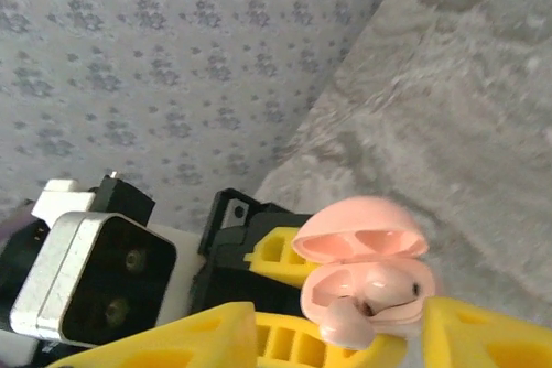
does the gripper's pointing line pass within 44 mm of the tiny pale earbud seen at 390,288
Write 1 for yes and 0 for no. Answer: 1
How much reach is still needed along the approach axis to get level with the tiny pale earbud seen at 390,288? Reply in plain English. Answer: The tiny pale earbud seen at 390,288 lies ahead of the gripper tips, along the gripper axis, by 0.030 m.
